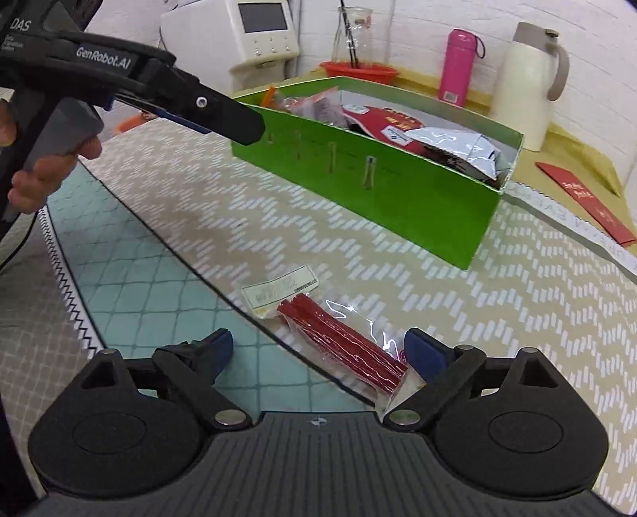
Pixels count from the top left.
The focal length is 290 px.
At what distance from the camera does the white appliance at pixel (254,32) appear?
Looks like 0.60m.

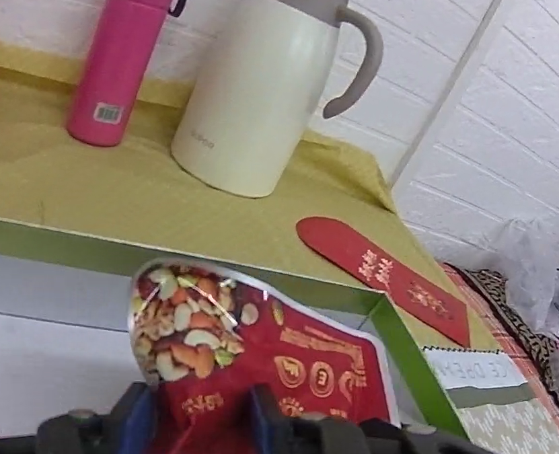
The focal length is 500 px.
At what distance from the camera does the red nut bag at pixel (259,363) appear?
Looks like 0.16m.

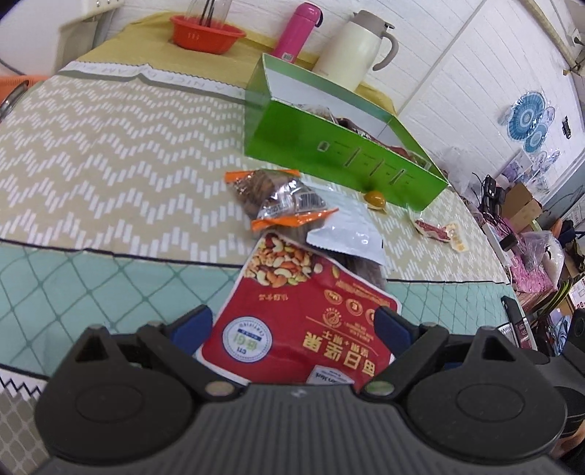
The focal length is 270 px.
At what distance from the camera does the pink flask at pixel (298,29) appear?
Looks like 0.52m.

